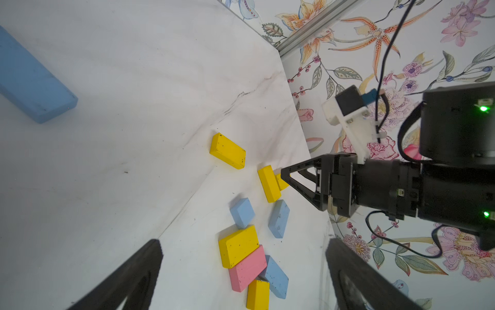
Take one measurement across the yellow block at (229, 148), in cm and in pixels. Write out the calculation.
Physical span ≈ 3.2 cm
Edge pixels: (223, 161), (233, 142)
Span in the image = √((233 - 223)² + (161 - 142)²) = 21 px
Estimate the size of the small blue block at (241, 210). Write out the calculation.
Physical span ≈ 3.3 cm
Edge pixels: (238, 202), (247, 224)
Span in the image = √((247 - 238)² + (224 - 202)²) = 24 px
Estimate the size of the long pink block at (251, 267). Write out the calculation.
Physical span ≈ 6.0 cm
Edge pixels: (231, 283), (265, 257)
Span in the image = √((265 - 231)² + (283 - 257)²) = 43 px
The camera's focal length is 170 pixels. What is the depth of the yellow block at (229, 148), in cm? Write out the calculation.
Distance from the camera = focal length × physical span / span in the image = 170 × 3.2 / 21 = 25.9 cm
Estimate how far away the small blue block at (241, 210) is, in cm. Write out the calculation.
Distance from the camera = focal length × physical span / span in the image = 170 × 3.3 / 24 = 23.4 cm
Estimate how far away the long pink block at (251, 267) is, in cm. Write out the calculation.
Distance from the camera = focal length × physical span / span in the image = 170 × 6.0 / 43 = 23.7 cm
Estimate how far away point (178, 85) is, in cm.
24.3
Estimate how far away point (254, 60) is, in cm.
45.2
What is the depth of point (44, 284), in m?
0.114
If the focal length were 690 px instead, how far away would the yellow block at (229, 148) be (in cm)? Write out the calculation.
Distance from the camera = focal length × physical span / span in the image = 690 × 3.2 / 21 = 105.1 cm
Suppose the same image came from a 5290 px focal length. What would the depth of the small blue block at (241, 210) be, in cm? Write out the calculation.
Distance from the camera = focal length × physical span / span in the image = 5290 × 3.3 / 24 = 727.4 cm
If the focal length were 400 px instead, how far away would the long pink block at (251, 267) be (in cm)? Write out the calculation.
Distance from the camera = focal length × physical span / span in the image = 400 × 6.0 / 43 = 55.8 cm
